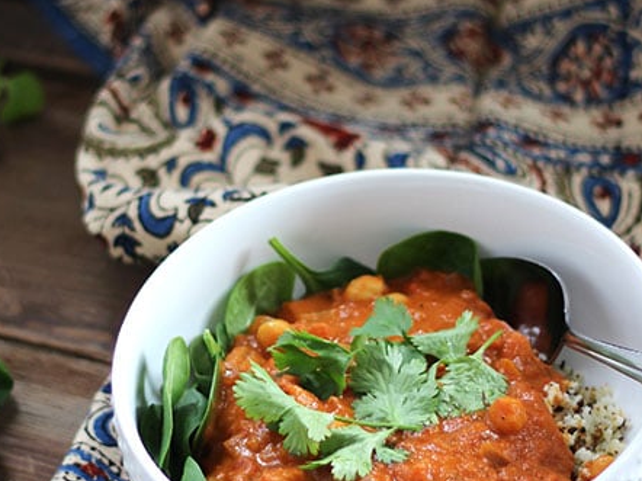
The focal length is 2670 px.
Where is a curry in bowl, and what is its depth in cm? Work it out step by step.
Pixel: (375, 404)
Edge pixels: (148, 404), (623, 417)
Span in pixels = √((623 − 148)² + (417 − 404)²) = 475 px
Actual span ≈ 13.8 cm
Depth = focal length × actual span ÷ span in pixels = 2670 × 13.8 ÷ 475 = 77.6 cm
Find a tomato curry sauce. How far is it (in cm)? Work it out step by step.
Pixel: (436, 461)
Edge pixels: (202, 446), (602, 464)
Span in pixels = √((602 − 202)² + (464 − 446)²) = 400 px
Actual span ≈ 11.4 cm
Depth = focal length × actual span ÷ span in pixels = 2670 × 11.4 ÷ 400 = 76.1 cm
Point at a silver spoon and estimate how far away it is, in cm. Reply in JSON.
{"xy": [552, 333], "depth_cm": 82.1}
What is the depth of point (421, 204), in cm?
84.3
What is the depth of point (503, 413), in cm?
76.9
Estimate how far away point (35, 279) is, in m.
0.934
